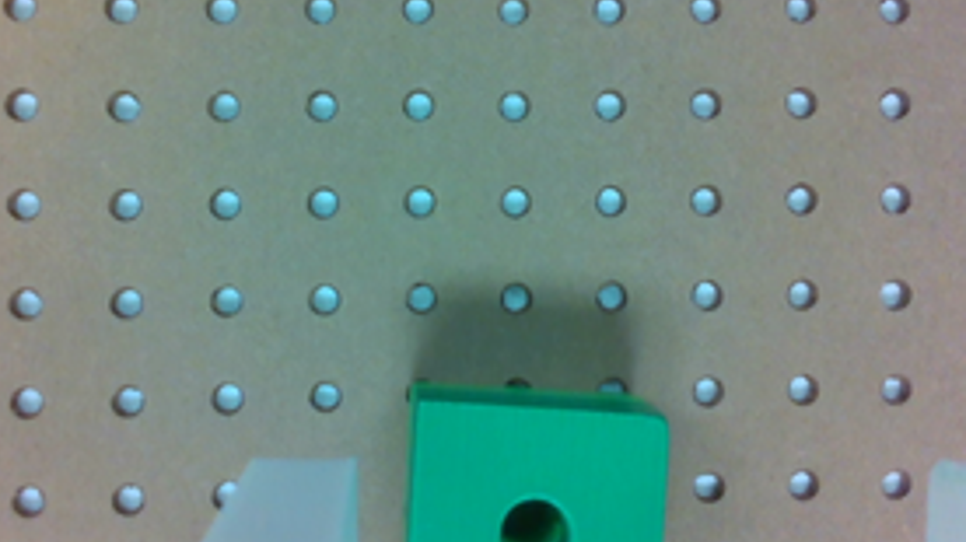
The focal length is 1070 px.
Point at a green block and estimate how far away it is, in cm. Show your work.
Pixel: (537, 505)
Opposite edges: (412, 507), (663, 520)
Size in pixels = √((663 − 412)² + (520 − 507)²) = 251 px
True size ≈ 5.8 cm
Distance = focal length × true size / size in pixels = 1070 × 5.8 / 251 = 24.7 cm
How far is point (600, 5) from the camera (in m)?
0.277
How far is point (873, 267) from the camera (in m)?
0.279
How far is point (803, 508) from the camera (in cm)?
27.9
